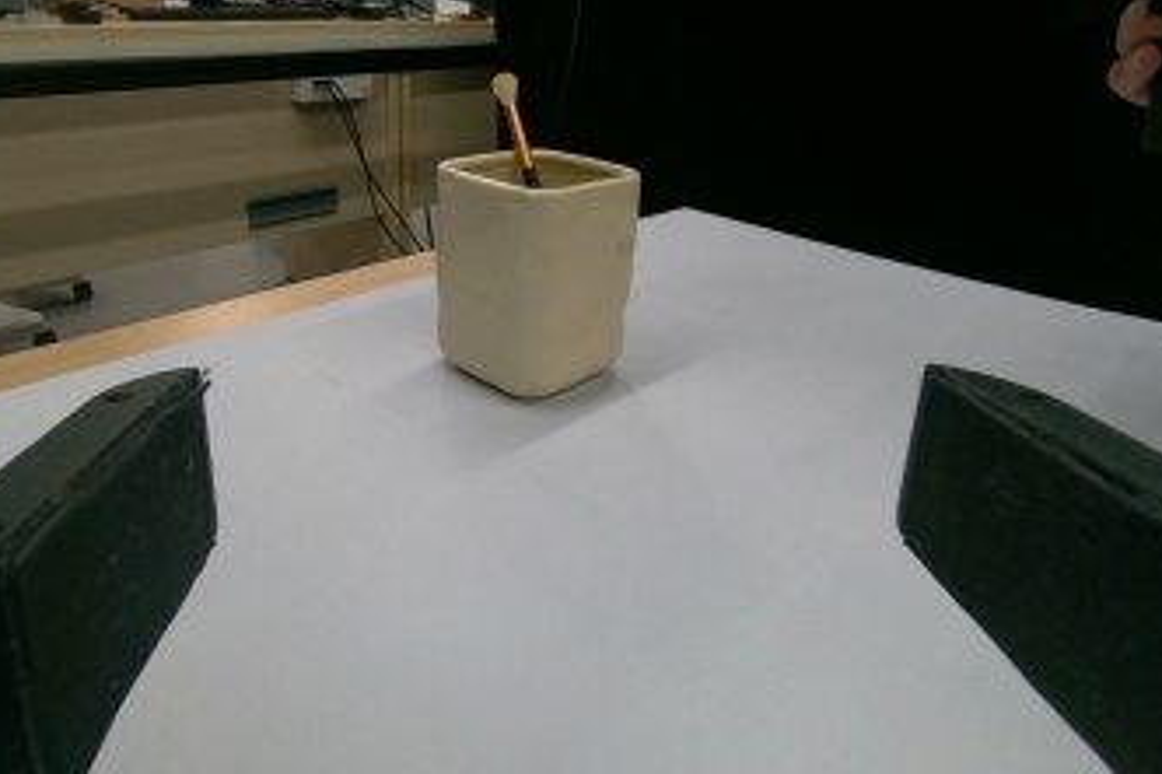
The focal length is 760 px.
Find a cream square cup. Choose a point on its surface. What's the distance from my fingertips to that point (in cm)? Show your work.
Where the fingertips would meet: pixel (538, 404), depth ≈ 11.4 cm
Cream square cup: pixel (537, 243), depth ≈ 34.1 cm
Forward = object depth - fingertip depth = 34.1 - 11.4 = 22.7 cm
Right of the fingertips ≈ 1.9 cm
Down from the fingertips ≈ -5.7 cm
Distance = sqrt(forward^2 + right^2 + down^2) = sqrt(22.7^2 + 1.9^2 + (-5.7)^2) = 23.5 cm
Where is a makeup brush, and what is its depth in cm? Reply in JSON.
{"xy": [526, 169], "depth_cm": 41.0}
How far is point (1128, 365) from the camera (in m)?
0.43
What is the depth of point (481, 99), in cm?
177.9
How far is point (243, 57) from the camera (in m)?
1.13
